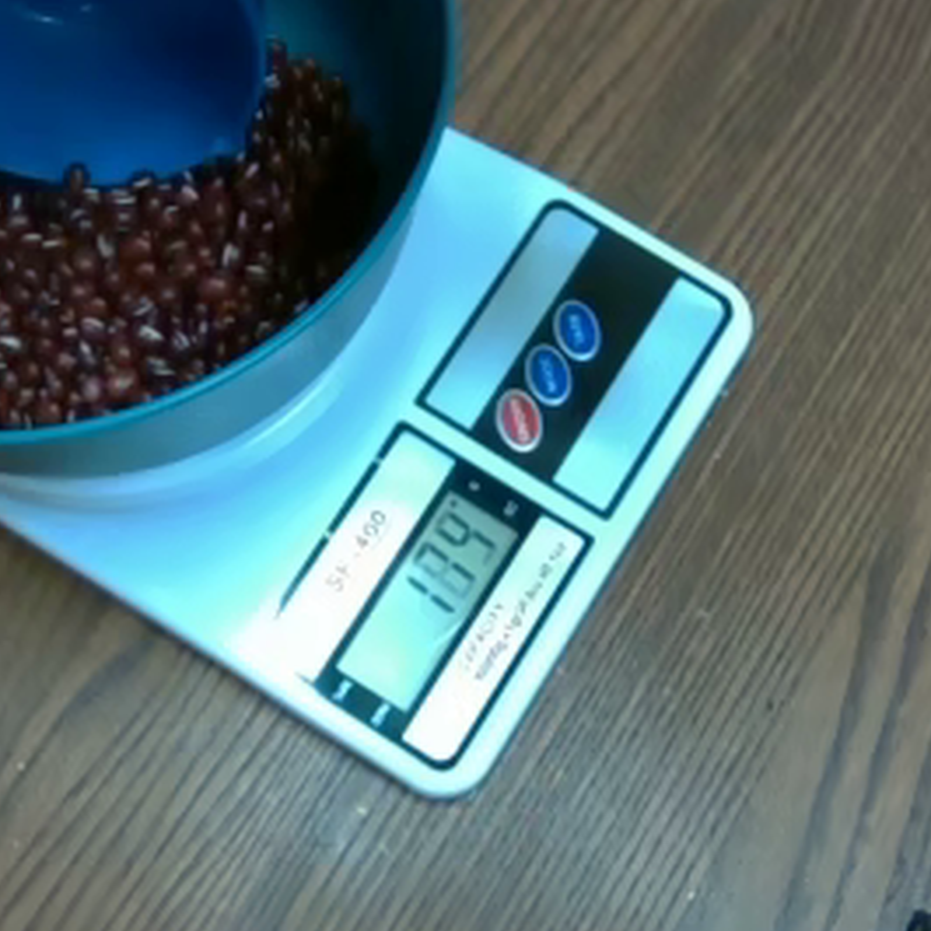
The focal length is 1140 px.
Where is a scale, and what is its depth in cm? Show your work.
Position in the image: (369, 551)
Opposite edges: (188, 643), (493, 148)
Size in pixels = √((493 − 188)² + (643 − 148)²) = 581 px
Physical size ≈ 15.2 cm
Depth = focal length × physical size / size in pixels = 1140 × 15.2 / 581 = 29.8 cm
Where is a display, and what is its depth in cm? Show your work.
Position in the image: (463, 544)
Opposite edges: (371, 692), (481, 513)
Size in pixels = √((481 − 371)² + (692 − 513)²) = 210 px
Physical size ≈ 5.1 cm
Depth = focal length × physical size / size in pixels = 1140 × 5.1 / 210 = 27.7 cm
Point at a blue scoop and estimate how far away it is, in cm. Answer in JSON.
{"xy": [57, 68], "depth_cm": 25.5}
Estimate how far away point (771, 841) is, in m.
0.27
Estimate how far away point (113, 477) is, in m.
0.24
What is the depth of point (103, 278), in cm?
25.5
